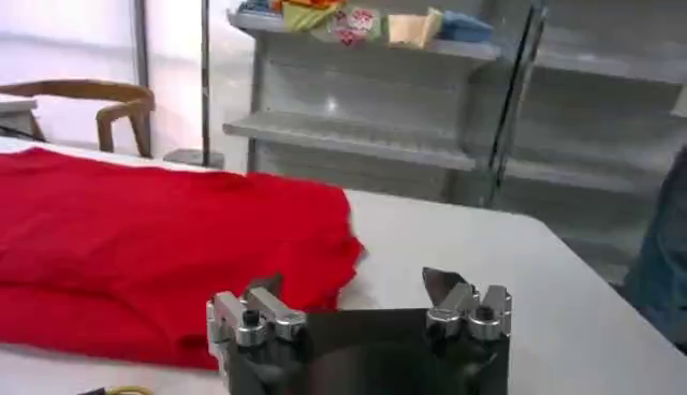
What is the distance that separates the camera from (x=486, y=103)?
1.414m

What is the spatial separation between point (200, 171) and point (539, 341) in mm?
522

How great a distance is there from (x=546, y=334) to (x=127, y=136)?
7.253 ft

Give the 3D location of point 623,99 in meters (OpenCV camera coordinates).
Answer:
(1.094, -0.417, 1.396)

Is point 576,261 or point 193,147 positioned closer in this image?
point 576,261

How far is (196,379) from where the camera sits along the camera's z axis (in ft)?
0.698

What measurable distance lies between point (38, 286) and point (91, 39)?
7.025 feet

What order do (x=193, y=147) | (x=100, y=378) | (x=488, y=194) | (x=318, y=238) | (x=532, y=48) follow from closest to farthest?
(x=100, y=378) → (x=318, y=238) → (x=532, y=48) → (x=488, y=194) → (x=193, y=147)

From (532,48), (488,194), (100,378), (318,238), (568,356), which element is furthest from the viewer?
(488,194)

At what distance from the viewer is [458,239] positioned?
0.451 meters

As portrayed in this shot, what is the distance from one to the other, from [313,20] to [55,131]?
1790 mm

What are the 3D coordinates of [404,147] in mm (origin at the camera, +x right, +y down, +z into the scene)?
(203, -205, 1286)

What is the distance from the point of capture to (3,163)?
0.470 metres

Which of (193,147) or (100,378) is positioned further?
(193,147)

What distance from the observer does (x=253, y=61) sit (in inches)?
60.11

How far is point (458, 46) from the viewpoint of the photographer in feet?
3.672

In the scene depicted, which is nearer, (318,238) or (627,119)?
(318,238)

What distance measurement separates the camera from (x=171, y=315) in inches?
9.85

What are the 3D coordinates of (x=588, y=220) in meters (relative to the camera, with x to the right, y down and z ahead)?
(1.056, 0.071, 1.543)

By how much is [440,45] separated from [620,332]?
3.320ft

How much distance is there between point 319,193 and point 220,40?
48.43 inches

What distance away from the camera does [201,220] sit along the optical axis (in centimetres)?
40.0

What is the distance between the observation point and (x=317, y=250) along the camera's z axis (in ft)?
1.211
